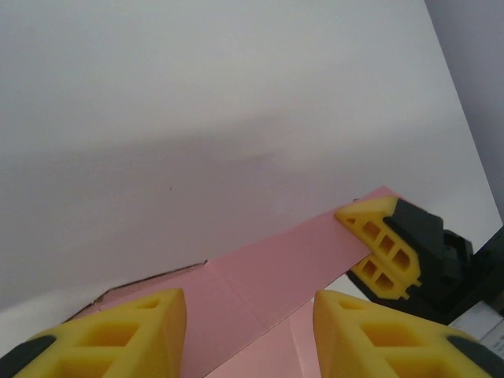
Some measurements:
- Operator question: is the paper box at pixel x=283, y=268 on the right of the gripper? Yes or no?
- Yes
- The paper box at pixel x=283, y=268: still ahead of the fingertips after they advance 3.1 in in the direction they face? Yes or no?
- No
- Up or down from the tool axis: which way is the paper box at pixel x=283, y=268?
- Down
